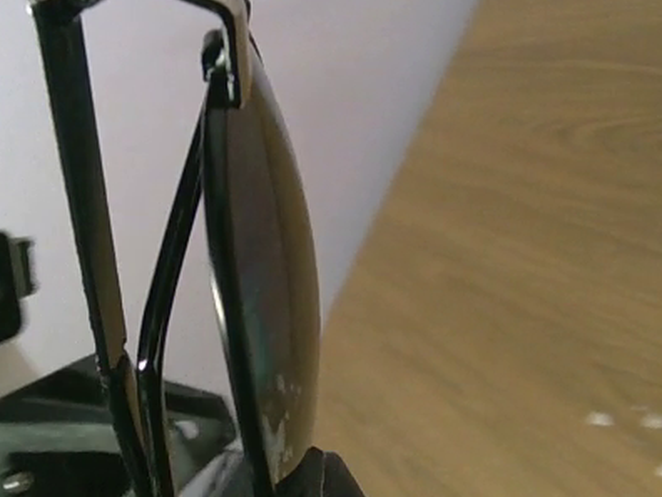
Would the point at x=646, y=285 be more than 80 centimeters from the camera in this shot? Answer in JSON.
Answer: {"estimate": false}
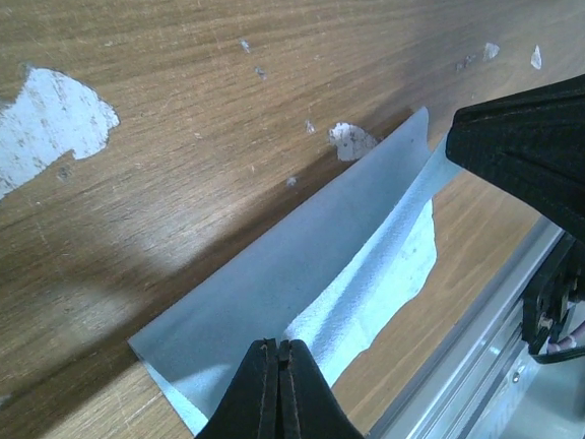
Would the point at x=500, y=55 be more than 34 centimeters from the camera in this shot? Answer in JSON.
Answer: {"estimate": false}
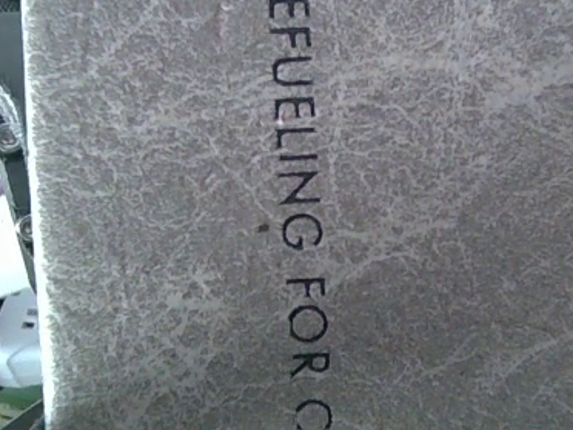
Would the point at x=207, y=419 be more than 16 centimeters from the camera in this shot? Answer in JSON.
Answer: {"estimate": false}
